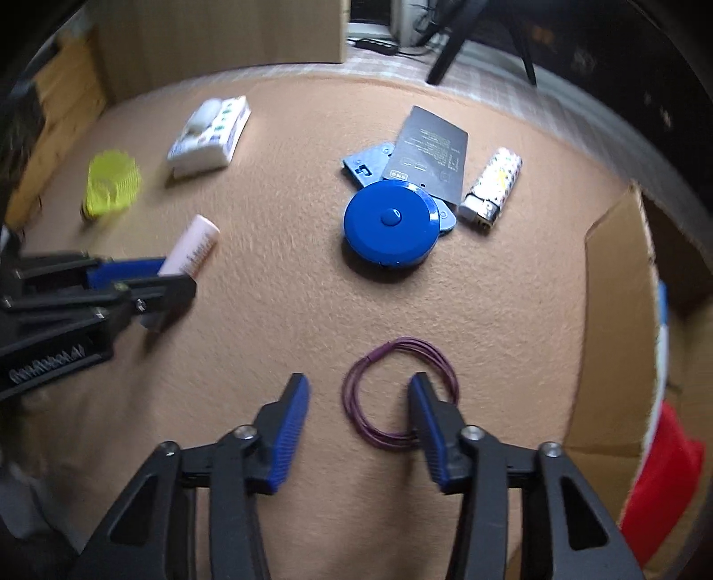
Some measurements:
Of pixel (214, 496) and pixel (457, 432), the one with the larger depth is pixel (457, 432).
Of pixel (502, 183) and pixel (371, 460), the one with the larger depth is pixel (502, 183).
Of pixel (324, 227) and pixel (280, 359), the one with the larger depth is pixel (324, 227).
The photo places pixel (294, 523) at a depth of 10.4 cm.
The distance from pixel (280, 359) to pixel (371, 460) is 6.5 cm.
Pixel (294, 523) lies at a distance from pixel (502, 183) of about 23.2 cm.
